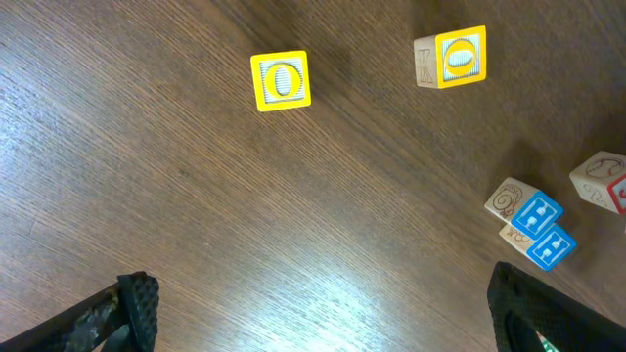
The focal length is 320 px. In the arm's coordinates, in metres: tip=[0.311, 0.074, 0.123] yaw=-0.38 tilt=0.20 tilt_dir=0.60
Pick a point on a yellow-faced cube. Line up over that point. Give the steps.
Yellow-faced cube: pixel (279, 67)
Where the gripper would land: (290, 169)
Gap right in the picture ≈ -0.007 m
Gap up in the picture ≈ 0.066 m
Picture right, in the arm's axes = (cos(yaw), sin(yaw)) = (cos(-0.38), sin(-0.38)) = (0.929, -0.371)
Picture up, in the arm's axes = (-sin(yaw), cos(yaw)) = (0.371, 0.929)
Move = gap right × picture right + gap up × picture up = -0.007 × (0.929, -0.371) + 0.066 × (0.371, 0.929) = (0.018, 0.064) m
Target = tip + move = (0.311, 0.074) + (0.018, 0.064) = (0.329, 0.138) m
Distance to move = √(0.018² + 0.064²) = 0.066 m
Already lined up (within 0.02 m)? 0.066 ≥ 0.02, so no
